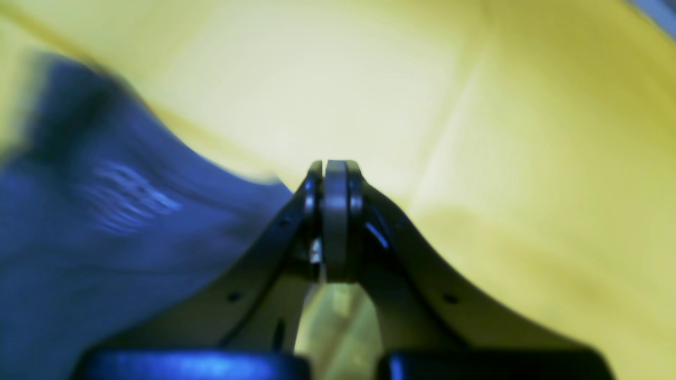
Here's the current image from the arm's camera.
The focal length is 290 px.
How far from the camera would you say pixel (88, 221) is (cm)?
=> The camera is 19.3cm from pixel (88, 221).
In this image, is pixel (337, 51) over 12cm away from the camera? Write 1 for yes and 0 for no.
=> 1
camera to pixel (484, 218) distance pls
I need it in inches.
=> Roughly 8.2in from the viewpoint.
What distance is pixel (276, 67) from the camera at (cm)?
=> Pixel (276, 67) sits about 23.1cm away.
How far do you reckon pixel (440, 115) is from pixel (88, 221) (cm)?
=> I get 26.3cm.
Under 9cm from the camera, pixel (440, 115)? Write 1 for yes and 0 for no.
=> 0
